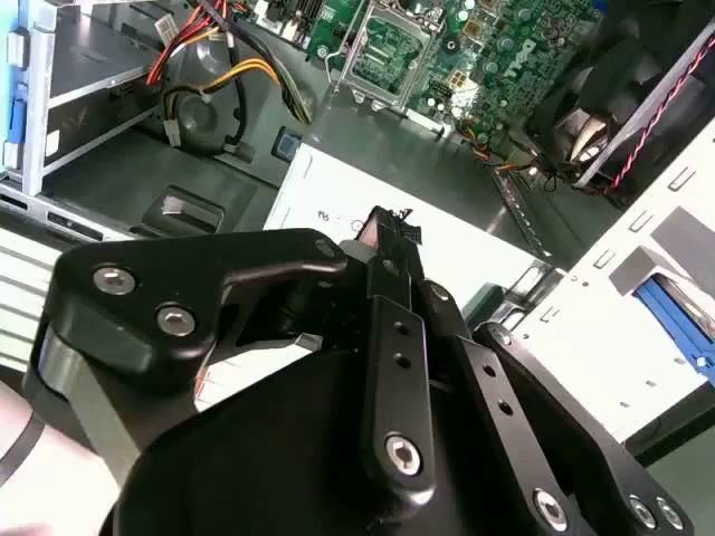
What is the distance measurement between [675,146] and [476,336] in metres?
0.13

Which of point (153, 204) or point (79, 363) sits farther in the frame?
point (153, 204)

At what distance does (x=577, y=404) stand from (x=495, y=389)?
2.7cm

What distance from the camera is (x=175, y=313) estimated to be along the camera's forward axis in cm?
7.3

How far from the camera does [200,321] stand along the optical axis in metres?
0.07

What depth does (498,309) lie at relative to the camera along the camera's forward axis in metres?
0.23

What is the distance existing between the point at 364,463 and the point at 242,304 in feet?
0.15

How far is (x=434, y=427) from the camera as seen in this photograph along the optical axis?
0.265 ft

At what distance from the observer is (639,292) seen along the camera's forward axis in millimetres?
361

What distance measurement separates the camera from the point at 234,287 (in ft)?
0.29

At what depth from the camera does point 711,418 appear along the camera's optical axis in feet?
5.35

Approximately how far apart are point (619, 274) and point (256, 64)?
335 mm

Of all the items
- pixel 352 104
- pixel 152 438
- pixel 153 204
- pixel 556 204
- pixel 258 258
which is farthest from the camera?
pixel 352 104

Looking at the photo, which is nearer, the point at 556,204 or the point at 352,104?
the point at 556,204

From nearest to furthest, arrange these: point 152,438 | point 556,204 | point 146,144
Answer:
point 152,438 → point 556,204 → point 146,144

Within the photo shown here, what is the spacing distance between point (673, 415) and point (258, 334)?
208.4cm

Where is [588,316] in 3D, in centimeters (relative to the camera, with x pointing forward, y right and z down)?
(43.5, 23.0, 5.0)

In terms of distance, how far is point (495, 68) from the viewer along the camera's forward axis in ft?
0.96

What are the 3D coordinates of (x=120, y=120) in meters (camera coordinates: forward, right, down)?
(0.276, -0.148, -0.092)

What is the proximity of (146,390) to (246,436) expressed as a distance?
1.9 centimetres

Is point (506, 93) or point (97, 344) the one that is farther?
point (506, 93)

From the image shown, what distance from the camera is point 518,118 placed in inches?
12.43

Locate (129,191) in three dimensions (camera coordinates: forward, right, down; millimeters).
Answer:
(272, -140, -46)
